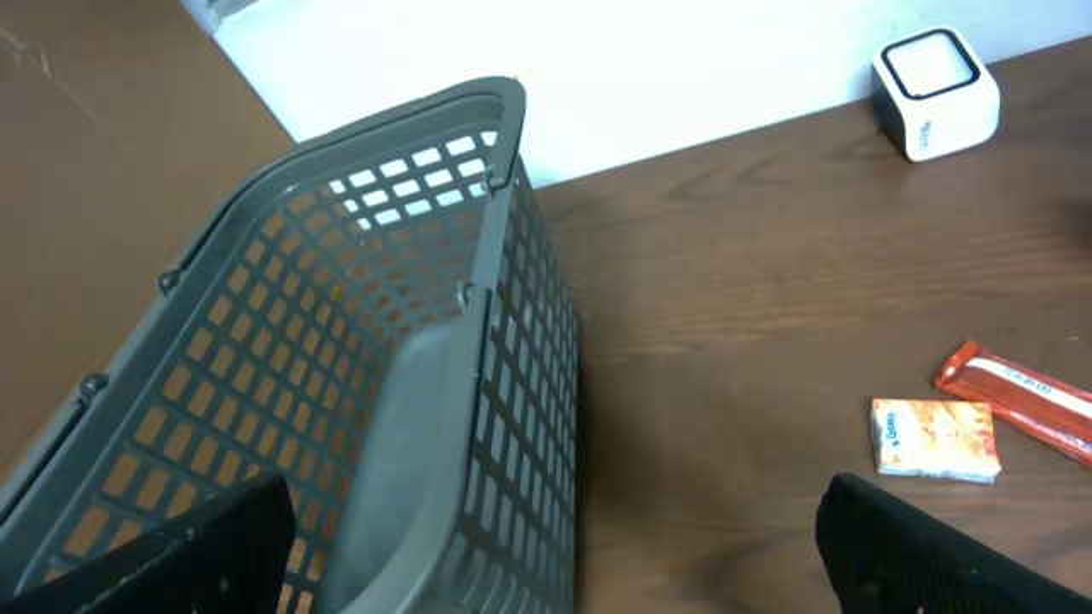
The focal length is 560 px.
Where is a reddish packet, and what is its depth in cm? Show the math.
Pixel: (1036, 403)
Endpoints: (1012, 424), (1038, 374)
Apparent span = sqrt((1038 - 1012)**2 + (424 - 374)**2) = 56 px
Physical span ~ 4.0 cm
Depth = focal length * physical span / apparent span = 560 * 4.0 / 56 = 40.0 cm
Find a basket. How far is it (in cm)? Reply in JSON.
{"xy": [347, 357], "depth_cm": 58.4}
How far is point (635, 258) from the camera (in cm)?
65.8
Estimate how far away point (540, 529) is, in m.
0.33
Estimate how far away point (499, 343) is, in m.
0.30
